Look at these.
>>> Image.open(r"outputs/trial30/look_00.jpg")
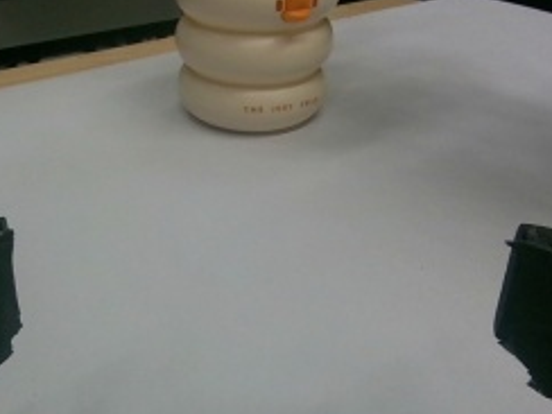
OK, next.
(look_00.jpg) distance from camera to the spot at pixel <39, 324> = 18 centimetres
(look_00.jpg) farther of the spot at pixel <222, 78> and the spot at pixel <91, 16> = The spot at pixel <91, 16>
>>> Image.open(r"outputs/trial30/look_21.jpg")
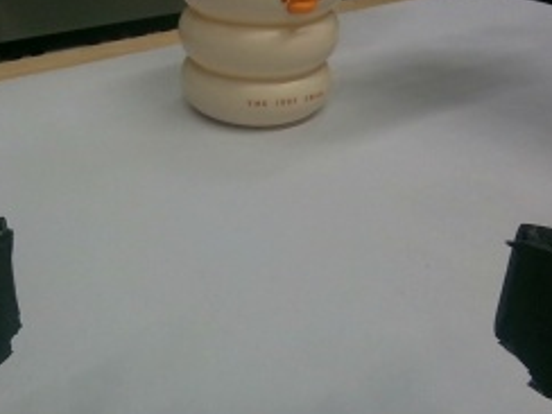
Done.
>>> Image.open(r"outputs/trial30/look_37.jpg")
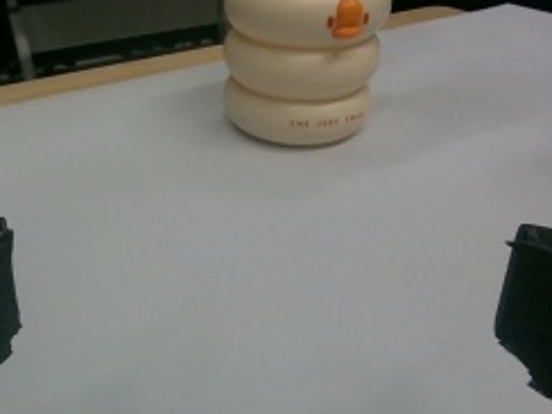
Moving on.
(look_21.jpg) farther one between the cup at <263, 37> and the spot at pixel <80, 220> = The cup at <263, 37>
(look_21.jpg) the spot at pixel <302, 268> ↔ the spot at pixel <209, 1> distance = 16 centimetres
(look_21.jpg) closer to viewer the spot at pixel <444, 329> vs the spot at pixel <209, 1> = The spot at pixel <444, 329>
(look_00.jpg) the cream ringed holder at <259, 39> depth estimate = 29 centimetres
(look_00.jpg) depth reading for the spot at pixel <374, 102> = 38 centimetres
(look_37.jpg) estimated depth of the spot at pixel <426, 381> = 19 centimetres
